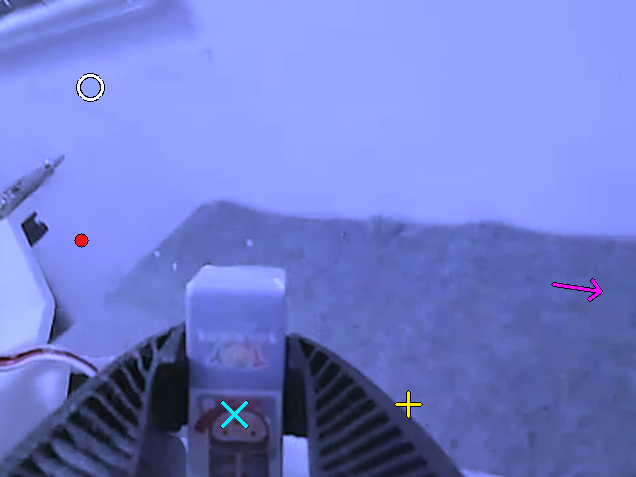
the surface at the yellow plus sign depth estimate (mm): 430
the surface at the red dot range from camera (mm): 1055
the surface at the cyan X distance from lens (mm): 122
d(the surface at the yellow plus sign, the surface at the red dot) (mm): 774
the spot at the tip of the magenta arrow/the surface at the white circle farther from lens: surface at the white circle
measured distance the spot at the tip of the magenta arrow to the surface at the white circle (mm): 597
